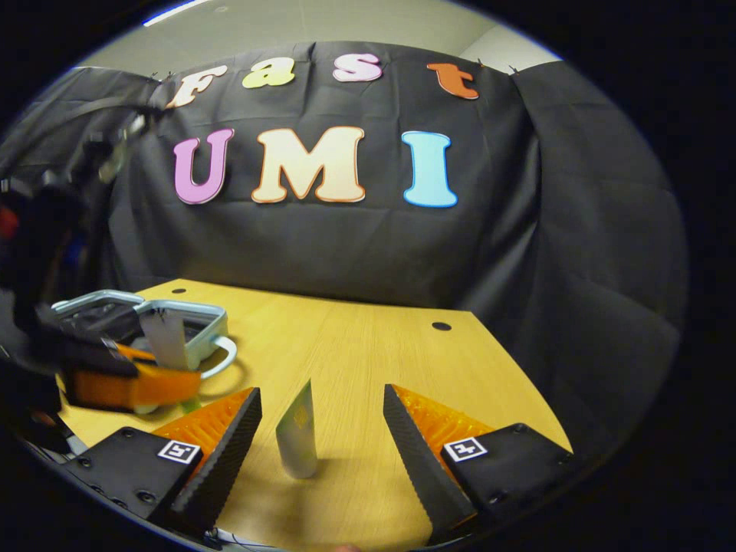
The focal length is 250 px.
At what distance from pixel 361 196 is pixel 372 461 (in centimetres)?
75.1

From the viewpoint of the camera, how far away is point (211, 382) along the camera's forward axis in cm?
31.9

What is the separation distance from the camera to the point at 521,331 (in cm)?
83.6

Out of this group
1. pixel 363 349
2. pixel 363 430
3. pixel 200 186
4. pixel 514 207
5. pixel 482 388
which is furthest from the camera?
pixel 514 207

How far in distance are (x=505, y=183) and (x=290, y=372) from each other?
95.1 cm

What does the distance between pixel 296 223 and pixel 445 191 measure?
1.661ft

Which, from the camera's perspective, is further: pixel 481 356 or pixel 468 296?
pixel 468 296

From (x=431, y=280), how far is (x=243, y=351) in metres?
0.612

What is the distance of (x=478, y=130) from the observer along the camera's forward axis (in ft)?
2.331

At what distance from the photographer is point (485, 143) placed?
71.9 cm

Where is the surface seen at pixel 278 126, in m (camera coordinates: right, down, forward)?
(-0.282, -0.601, 0.672)

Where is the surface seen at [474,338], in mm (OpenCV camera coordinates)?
(297, 187, 610)

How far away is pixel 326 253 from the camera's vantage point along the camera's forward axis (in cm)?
76.9

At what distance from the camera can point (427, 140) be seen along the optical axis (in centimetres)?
71.6

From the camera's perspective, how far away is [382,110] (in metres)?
0.691

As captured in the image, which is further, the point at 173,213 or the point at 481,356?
the point at 173,213

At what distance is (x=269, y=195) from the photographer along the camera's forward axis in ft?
2.354

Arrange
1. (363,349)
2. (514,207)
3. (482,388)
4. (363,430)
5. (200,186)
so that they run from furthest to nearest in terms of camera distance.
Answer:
(514,207) → (200,186) → (363,349) → (482,388) → (363,430)

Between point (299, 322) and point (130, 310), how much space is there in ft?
1.394

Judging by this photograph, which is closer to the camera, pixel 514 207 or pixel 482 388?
pixel 482 388

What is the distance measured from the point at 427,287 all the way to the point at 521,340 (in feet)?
1.637

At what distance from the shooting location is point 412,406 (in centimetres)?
12.0

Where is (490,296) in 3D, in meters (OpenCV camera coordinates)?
(0.460, 0.080, 0.835)
